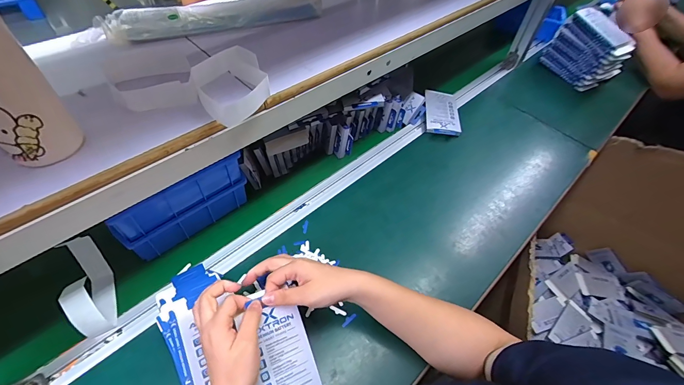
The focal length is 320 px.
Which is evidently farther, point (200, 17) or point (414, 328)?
point (200, 17)

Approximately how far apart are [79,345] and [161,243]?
0.520 ft

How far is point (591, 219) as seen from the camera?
1051mm

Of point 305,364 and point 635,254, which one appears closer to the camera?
point 305,364

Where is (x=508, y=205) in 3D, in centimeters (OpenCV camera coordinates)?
(31.6, 2.4, 61.4)

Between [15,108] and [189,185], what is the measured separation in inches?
8.23

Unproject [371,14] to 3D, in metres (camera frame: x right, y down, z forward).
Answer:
(0.067, -0.404, 0.735)

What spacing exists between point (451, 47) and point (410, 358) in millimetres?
939

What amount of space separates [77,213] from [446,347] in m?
0.438

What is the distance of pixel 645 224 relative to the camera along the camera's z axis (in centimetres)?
96.2

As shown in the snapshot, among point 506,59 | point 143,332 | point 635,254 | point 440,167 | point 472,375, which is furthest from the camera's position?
point 635,254

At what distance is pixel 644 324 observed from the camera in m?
0.883

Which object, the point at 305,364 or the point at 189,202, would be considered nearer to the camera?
the point at 305,364

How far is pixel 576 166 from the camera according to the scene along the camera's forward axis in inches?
27.31

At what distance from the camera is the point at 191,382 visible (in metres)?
0.394

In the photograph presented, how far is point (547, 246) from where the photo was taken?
1.081m

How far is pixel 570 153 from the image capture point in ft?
2.322

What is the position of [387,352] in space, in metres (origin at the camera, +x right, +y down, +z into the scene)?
(0.062, 0.220, 0.445)

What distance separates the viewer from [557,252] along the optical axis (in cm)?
107.0

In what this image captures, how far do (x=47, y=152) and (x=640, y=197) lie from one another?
1273 mm

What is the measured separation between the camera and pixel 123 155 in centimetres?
34.7

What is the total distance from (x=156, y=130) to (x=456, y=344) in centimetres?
43.5

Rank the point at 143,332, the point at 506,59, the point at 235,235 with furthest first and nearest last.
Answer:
the point at 506,59, the point at 235,235, the point at 143,332
